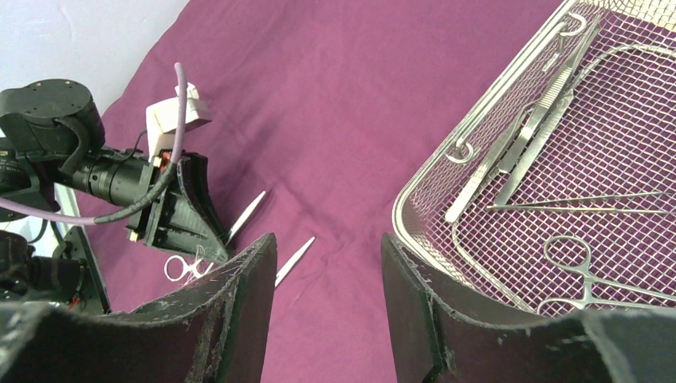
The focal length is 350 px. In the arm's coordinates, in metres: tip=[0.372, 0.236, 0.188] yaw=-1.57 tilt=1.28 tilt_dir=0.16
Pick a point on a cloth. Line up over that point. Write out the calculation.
Cloth: at (339, 83)
Where the gripper would land: (421, 284)
Offset right in the picture ≈ -0.074 m
Offset up in the picture ≈ 0.227 m
Picture right, in the arm's axes = (cos(yaw), sin(yaw)) = (cos(-1.57), sin(-1.57)) = (0.001, -1.000)
Picture up, in the arm's axes = (-sin(yaw), cos(yaw)) = (1.000, 0.001)
Move = offset right × picture right + offset up × picture up = -0.074 × (0.001, -1.000) + 0.227 × (1.000, 0.001) = (0.227, 0.074) m
Goal = tip + move = (0.372, 0.236) + (0.227, 0.074) = (0.599, 0.310) m
Distance to move = √(0.227² + 0.074²) = 0.239 m
Lined up before moving (within 0.02 m)? 0.239 ≥ 0.02, so no
